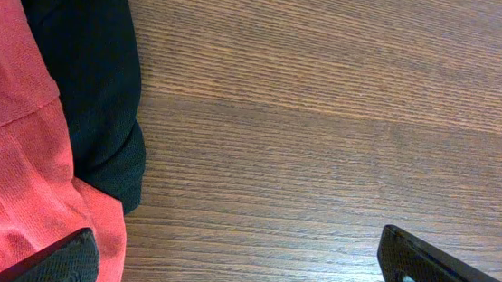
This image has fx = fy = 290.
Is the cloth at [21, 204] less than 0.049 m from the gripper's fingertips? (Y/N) N.
